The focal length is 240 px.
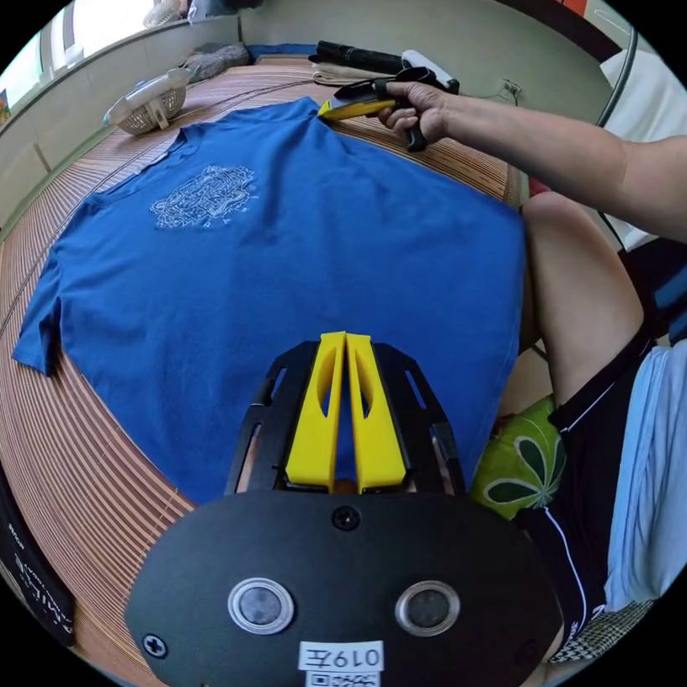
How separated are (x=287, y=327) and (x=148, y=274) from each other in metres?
0.258

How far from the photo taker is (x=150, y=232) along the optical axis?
32.4cm

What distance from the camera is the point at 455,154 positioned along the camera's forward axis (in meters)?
0.531

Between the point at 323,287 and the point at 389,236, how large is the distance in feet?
0.510

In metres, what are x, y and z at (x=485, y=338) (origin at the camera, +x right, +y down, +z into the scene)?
(0.226, -0.008, 0.340)

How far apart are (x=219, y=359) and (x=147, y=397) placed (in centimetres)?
11.2

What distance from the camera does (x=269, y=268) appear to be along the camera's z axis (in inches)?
12.80

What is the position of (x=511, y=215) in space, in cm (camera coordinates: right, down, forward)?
(42.4, -31.6, 45.6)

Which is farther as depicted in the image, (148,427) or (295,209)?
(295,209)

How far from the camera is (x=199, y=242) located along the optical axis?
12.82 inches

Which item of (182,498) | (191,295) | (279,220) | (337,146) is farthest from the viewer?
(337,146)

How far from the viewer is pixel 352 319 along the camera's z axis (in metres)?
0.317

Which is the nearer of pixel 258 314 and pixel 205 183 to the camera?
pixel 258 314

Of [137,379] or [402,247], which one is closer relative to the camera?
[137,379]

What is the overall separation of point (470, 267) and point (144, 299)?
21.41 inches

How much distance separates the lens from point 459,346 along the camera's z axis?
0.329 metres

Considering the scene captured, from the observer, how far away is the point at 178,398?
0.800 feet

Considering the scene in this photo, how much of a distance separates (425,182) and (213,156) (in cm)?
52.2

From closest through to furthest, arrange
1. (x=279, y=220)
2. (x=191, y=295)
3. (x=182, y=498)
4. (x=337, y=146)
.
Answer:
(x=182, y=498) → (x=191, y=295) → (x=279, y=220) → (x=337, y=146)

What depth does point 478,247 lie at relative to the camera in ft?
1.305

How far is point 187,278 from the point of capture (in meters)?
0.302

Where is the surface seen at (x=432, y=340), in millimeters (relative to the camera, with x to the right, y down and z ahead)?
(127, -4, 325)

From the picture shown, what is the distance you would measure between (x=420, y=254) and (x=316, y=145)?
15.28 inches
